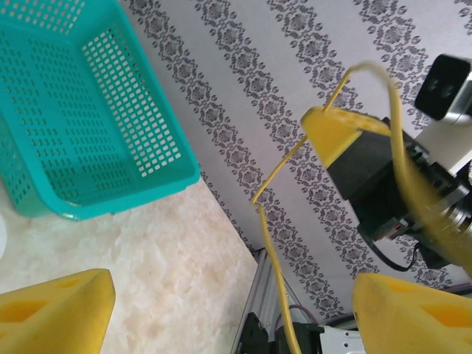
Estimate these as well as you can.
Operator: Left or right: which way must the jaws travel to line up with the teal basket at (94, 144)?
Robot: left
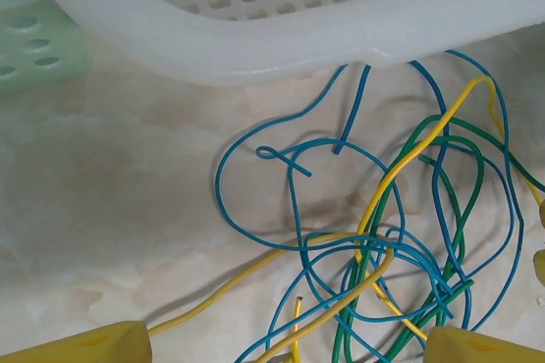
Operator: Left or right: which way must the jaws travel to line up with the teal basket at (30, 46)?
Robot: left
